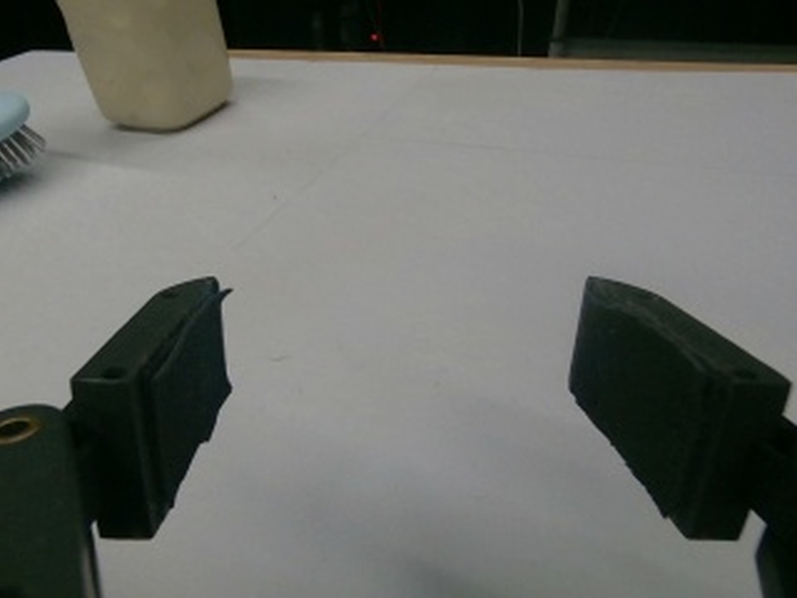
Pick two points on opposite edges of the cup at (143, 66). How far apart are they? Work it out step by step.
Physical size: about 9.5 cm
Edges: (83, 66), (227, 66)
Apparent size = 227 - 83 = 144 px
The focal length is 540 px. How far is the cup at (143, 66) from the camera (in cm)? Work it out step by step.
Depth = focal length * physical size / apparent size = 540 * 9.5 / 144 = 35.6 cm
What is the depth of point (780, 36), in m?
1.331
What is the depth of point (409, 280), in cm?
21.6
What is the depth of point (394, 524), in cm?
13.7
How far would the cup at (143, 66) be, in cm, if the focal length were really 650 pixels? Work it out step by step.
Depth = focal length * physical size / apparent size = 650 * 9.5 / 144 = 42.9 cm
